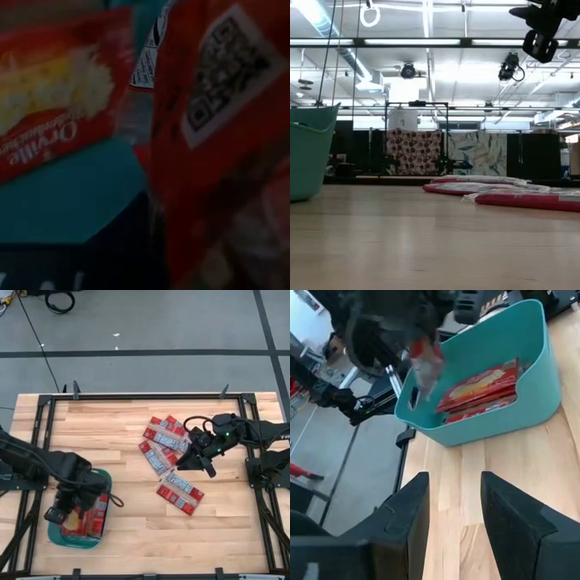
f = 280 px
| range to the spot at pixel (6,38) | 15.8 centimeters. |
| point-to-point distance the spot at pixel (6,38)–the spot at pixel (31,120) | 5.1 centimeters. |
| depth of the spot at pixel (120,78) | 20.9 centimeters. |
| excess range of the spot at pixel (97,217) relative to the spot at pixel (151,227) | 12.9 centimeters. |
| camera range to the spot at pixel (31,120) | 18.5 centimeters. |
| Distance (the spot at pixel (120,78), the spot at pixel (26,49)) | 6.8 centimeters. |
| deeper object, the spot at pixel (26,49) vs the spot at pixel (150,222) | The spot at pixel (26,49). |
